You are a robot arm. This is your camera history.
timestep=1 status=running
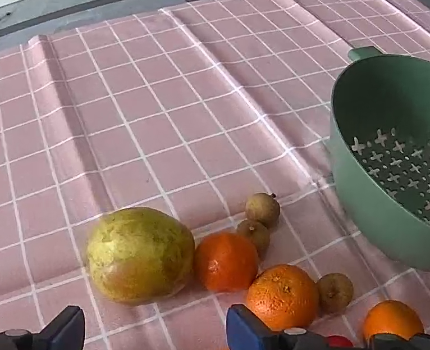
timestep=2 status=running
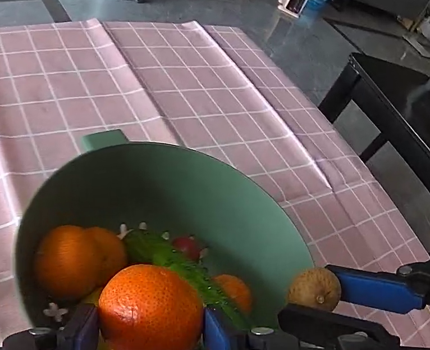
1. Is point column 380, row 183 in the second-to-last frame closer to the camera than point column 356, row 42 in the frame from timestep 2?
Yes
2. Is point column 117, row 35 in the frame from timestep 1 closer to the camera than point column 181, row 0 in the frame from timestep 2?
Yes
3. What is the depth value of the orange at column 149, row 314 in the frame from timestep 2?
13.2 cm
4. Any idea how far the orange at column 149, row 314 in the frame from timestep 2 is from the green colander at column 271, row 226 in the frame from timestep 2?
18.6 cm
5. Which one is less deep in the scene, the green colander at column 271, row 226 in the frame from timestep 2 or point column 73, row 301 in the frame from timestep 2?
Point column 73, row 301 in the frame from timestep 2
